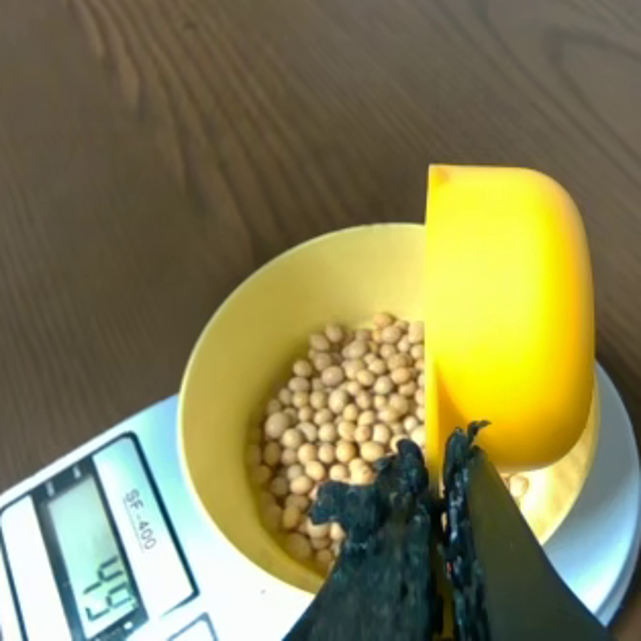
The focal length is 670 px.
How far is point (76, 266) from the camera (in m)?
0.323
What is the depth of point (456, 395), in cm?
11.0
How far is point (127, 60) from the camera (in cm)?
42.0
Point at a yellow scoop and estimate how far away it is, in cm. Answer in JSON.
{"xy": [515, 317], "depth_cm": 11.0}
